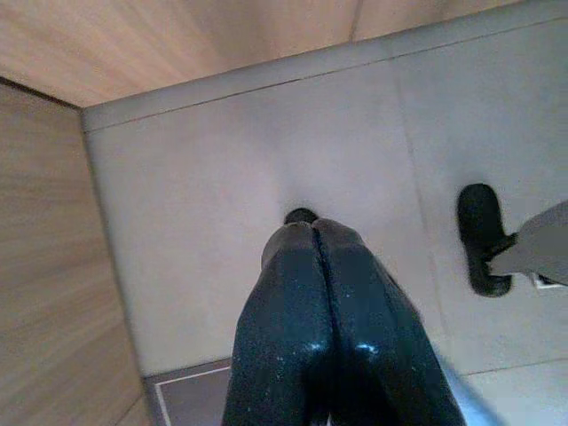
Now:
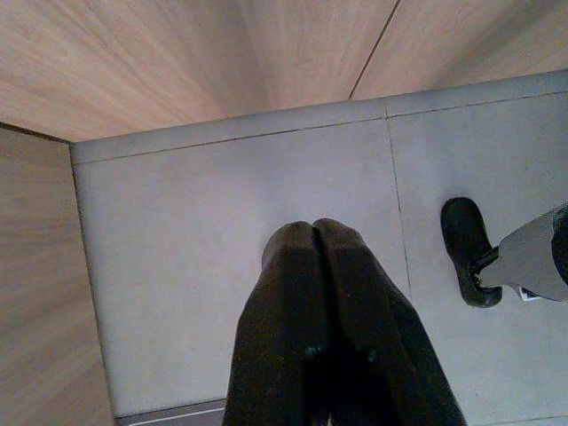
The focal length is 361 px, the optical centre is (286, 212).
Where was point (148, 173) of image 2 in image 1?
[156, 135]
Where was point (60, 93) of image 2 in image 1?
[62, 36]
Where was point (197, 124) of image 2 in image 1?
[201, 82]
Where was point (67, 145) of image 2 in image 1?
[77, 112]
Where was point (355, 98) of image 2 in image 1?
[356, 37]
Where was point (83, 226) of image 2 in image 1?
[97, 192]
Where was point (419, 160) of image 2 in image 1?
[427, 100]
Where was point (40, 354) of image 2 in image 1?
[63, 307]
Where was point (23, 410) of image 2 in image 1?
[52, 357]
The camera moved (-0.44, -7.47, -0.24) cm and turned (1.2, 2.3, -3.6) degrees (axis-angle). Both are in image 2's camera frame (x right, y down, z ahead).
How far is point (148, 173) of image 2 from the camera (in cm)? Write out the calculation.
Match in image 1: (156, 135)
Lens distortion: small
Without the rotation = (156, 135) rotated by (-1.2, -2.3, 3.6) degrees = (145, 133)
Shift in y = 133 - 173 = -40 px
Pixels from centre = 133 - 212 = -79 px
Depth = (focal length * move down - pixels from centre * move ahead) / shift = (361 * (-7.47) - (-79) * (-0.24)) / (-40) = (-2696.67 - 18.96) / (-40) = -2715.63 / (-40) = 67.9 cm
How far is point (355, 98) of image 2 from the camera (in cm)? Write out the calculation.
Match in image 1: (356, 37)
Lens distortion: small
Without the rotation = (356, 37) rotated by (-1.2, -2.3, 3.6) degrees = (351, 52)
Shift in y = 52 - 98 = -46 px
Pixels from centre = 52 - 212 = -160 px
Depth = (focal length * move down - pixels from centre * move ahead) / shift = (361 * (-7.47) - (-160) * (-0.24)) / (-46) = (-2696.67 - 38.4) / (-46) = -2735.07 / (-46) = 59.5 cm
